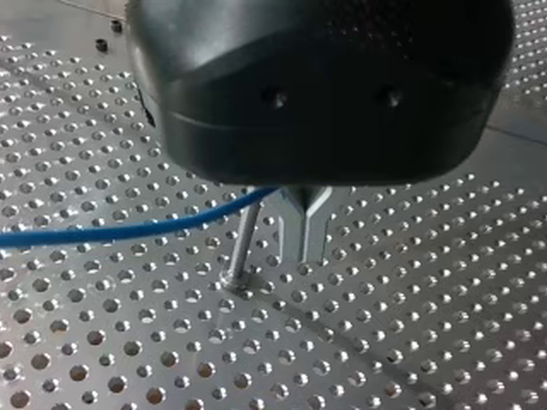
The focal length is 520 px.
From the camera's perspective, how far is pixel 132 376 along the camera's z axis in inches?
10.27

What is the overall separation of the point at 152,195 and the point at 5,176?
0.299 feet

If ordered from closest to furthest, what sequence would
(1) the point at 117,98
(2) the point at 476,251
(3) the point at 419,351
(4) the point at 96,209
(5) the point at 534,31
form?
(3) the point at 419,351 → (4) the point at 96,209 → (2) the point at 476,251 → (1) the point at 117,98 → (5) the point at 534,31

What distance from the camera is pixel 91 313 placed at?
0.915 ft

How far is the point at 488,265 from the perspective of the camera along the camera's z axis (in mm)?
353

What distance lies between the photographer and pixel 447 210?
0.379m

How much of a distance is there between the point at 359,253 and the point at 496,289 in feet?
0.300

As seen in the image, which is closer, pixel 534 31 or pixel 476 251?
pixel 476 251

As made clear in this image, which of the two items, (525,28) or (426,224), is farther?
(525,28)

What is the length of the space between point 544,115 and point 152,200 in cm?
36.4

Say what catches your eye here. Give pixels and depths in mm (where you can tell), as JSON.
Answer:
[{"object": "blue cable", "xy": [65, 233]}, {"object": "thin post", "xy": [243, 248], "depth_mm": 282}]

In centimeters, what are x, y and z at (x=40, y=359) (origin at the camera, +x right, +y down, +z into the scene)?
(-11.8, 7.8, 25.9)

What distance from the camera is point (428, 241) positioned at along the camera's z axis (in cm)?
35.6

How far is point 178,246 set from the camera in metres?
0.315

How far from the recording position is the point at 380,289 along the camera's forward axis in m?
0.324

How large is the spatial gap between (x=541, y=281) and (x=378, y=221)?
11.4 centimetres

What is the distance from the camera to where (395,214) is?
36.7 centimetres

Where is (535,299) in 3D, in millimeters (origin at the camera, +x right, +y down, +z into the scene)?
(171, 62, 344)
